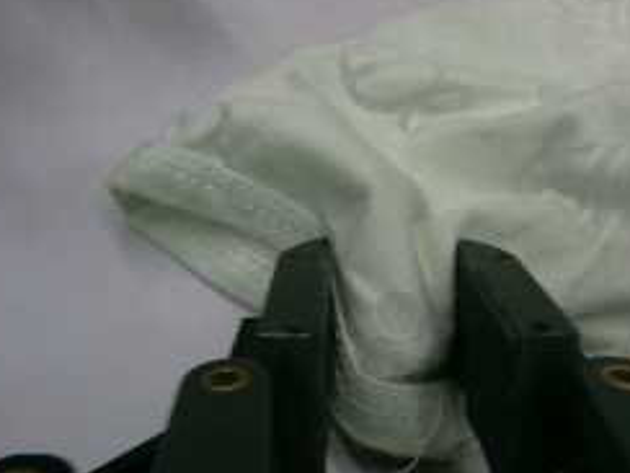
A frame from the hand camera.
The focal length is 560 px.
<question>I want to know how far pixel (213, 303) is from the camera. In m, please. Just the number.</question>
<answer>0.101</answer>
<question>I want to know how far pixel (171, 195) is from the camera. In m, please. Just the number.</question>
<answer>0.101</answer>
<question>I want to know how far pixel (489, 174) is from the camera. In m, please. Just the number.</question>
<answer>0.098</answer>
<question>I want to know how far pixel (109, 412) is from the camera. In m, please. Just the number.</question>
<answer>0.104</answer>
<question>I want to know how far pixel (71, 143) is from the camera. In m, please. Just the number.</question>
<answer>0.136</answer>
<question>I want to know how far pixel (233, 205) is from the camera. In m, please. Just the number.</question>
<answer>0.099</answer>
